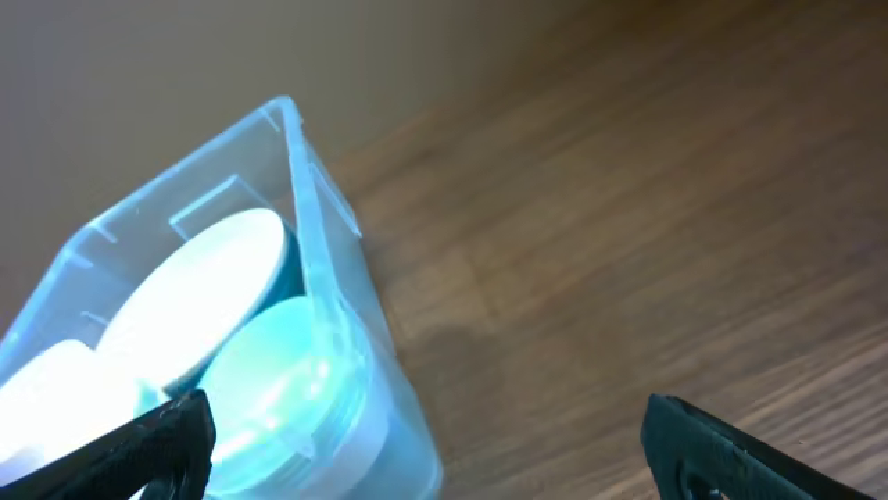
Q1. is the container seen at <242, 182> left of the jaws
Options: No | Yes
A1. Yes

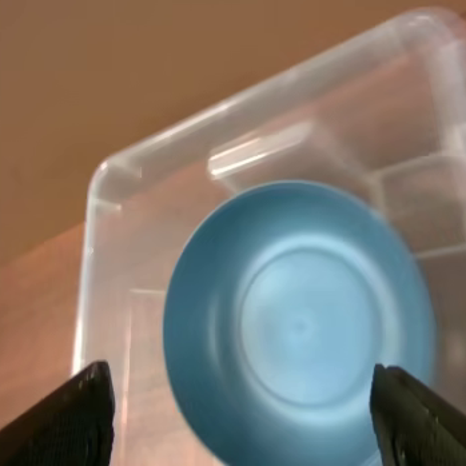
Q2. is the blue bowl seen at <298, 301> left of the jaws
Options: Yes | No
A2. No

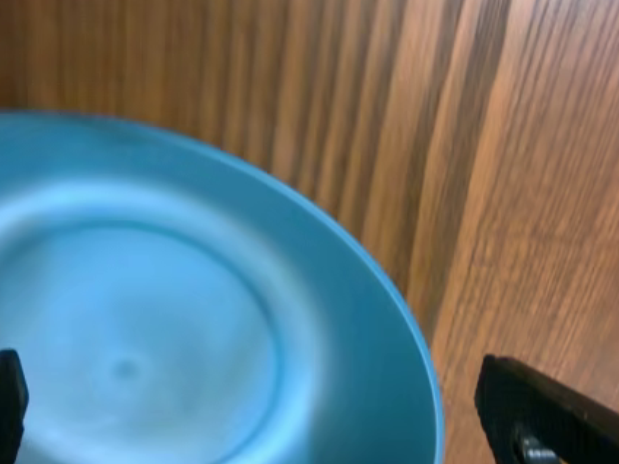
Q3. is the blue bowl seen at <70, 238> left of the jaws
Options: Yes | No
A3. Yes

